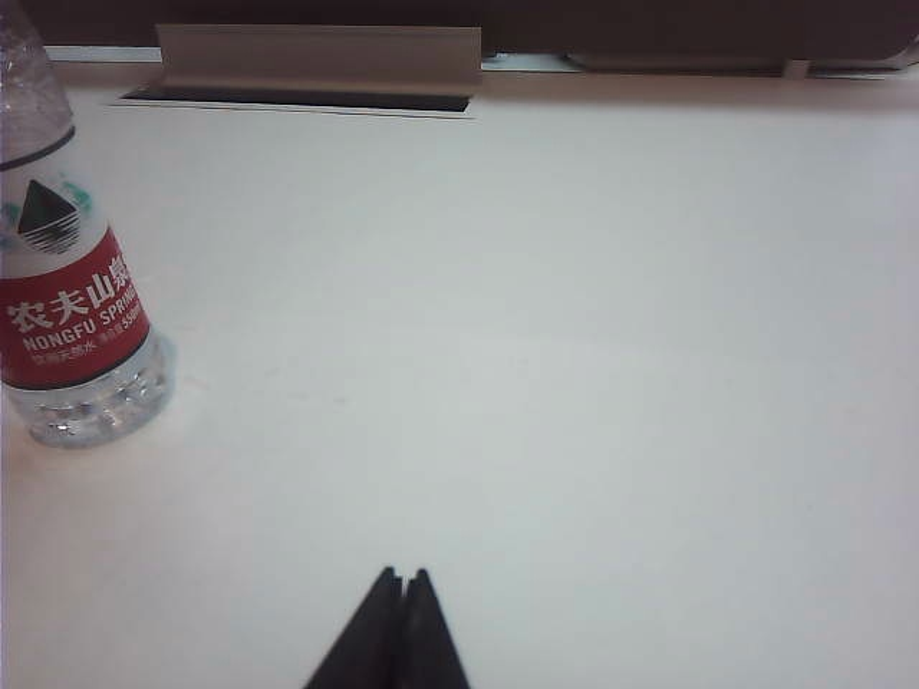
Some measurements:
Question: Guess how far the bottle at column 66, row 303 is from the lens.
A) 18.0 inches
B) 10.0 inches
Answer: B)

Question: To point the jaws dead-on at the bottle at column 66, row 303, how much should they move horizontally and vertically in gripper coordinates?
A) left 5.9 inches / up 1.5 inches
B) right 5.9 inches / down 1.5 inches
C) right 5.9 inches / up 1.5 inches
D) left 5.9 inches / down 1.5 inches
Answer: D)

